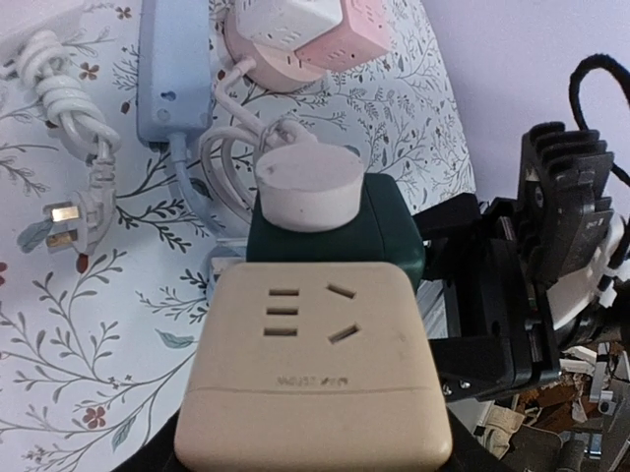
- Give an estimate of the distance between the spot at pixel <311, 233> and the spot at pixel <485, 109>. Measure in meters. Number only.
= 0.681
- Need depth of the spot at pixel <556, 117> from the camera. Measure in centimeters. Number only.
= 52.4
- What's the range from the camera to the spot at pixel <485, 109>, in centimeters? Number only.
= 61.4
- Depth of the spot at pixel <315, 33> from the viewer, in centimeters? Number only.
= 22.2
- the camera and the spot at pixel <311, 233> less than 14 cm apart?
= Yes.
